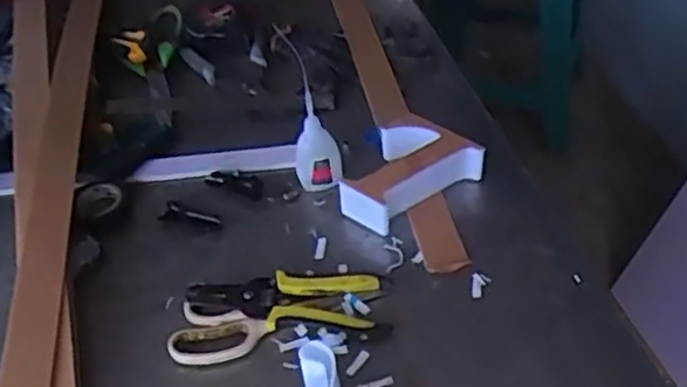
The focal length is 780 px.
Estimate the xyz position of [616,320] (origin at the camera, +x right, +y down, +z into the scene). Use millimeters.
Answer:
(227, 106, 647)

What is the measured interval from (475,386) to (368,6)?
76.7 centimetres

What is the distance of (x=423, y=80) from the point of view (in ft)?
2.963

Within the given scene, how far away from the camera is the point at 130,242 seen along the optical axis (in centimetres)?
75.0

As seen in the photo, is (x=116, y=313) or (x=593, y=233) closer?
(x=116, y=313)

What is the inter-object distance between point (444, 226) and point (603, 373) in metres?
0.205

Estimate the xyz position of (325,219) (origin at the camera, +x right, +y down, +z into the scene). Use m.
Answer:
(-0.017, 0.025, 0.770)

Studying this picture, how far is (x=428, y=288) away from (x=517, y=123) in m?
1.330

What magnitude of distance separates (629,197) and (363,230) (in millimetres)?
1587

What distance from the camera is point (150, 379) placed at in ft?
2.131

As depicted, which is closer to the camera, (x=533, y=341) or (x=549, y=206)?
(x=533, y=341)

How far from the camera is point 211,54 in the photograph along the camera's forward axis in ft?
3.111

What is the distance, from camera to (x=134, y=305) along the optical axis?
0.702 m

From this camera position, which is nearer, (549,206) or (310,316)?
(310,316)

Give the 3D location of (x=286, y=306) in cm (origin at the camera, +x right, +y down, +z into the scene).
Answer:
(-4.8, 9.6, 65.7)

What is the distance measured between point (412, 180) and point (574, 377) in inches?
9.07

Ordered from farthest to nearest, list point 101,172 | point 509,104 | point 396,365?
point 509,104, point 101,172, point 396,365

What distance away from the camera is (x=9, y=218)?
2.549 feet

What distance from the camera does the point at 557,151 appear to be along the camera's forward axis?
2.018 meters

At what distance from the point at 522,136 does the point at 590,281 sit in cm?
130.5

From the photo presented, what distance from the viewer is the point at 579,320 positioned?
0.653 m

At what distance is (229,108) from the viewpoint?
89.9 centimetres

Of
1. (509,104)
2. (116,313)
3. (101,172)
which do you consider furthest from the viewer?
(509,104)
